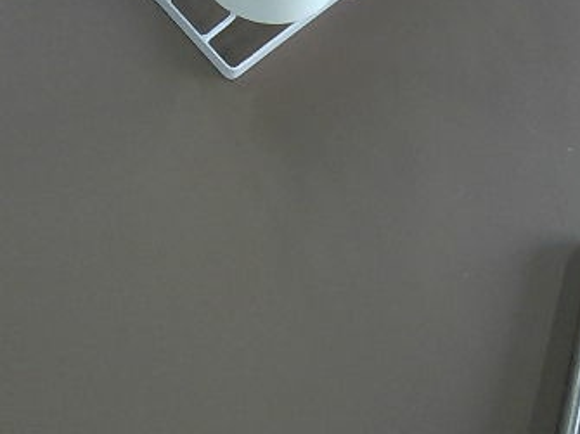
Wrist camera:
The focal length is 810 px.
Can you tell how far the spot at column 236, row 170 is from the camera? Answer in cm. No need to be exact. Write numbers in words. -> Forty-seven centimetres.
Range to the spot at column 426, row 4? Answer in cm. No need to be exact. Write numbers in words. -> Fifty-two centimetres.
Let me check the distance from the spot at column 426, row 4 to the spot at column 554, row 362. Answer in cm. No need to be exact. Write numbers in words. -> Twenty-four centimetres.
Calculate the distance from the spot at column 274, row 236 to the spot at column 161, row 320. Answer in cm. No need to be exact. Write numbers in words. -> Eight centimetres.
Find the distance between the spot at column 274, row 236 and the camera. Answer in cm. No need to be exact. Write numbers in words. -> Forty-seven centimetres.
How far from the spot at column 229, row 35 is the spot at column 236, row 170? Answer in cm. No need to be exact. Write numbers in words. -> Eight centimetres.
